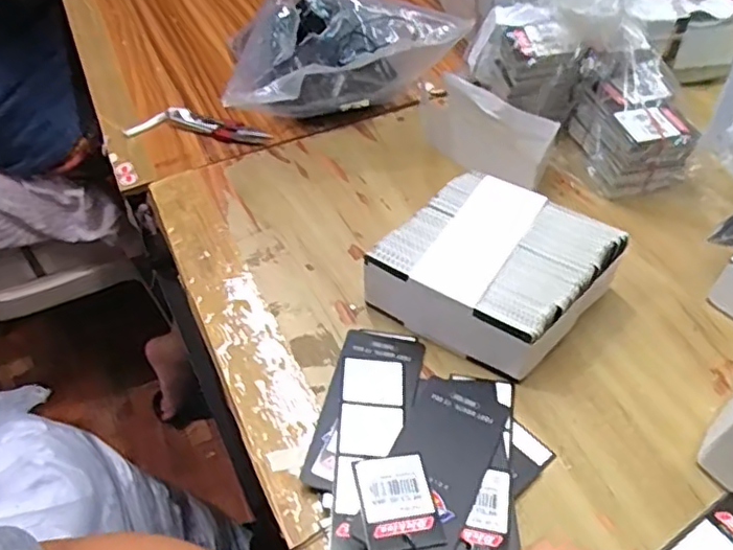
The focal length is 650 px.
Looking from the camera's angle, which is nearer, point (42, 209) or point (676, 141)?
point (676, 141)

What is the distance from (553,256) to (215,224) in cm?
23.8

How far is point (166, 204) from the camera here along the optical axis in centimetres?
49.0

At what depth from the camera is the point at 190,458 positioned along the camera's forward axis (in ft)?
4.307

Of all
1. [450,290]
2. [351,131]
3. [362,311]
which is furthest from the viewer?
[351,131]

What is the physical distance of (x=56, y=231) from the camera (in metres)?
0.985

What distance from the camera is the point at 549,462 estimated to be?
1.176 ft

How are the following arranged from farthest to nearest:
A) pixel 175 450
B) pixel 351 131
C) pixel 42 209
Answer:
pixel 175 450, pixel 42 209, pixel 351 131

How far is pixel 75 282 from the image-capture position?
3.656 ft

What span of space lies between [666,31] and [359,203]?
0.292 metres

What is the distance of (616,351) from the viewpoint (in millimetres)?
403

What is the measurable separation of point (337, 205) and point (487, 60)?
7.35 inches

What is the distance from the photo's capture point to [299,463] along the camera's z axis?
0.353 metres

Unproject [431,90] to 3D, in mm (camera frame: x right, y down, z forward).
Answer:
(59, -169, 597)

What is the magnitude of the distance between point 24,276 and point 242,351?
0.874 metres

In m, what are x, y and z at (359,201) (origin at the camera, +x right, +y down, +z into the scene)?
(-0.006, -0.057, 0.497)

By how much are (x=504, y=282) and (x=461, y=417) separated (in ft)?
0.263

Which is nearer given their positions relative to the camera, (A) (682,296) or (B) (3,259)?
(A) (682,296)

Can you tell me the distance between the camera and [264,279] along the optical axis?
444 millimetres

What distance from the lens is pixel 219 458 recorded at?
1322 mm

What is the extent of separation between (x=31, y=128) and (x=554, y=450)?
0.831 m

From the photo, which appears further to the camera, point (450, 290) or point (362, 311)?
point (362, 311)

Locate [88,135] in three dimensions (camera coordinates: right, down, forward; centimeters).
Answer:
(-39.1, -19.6, 88.4)
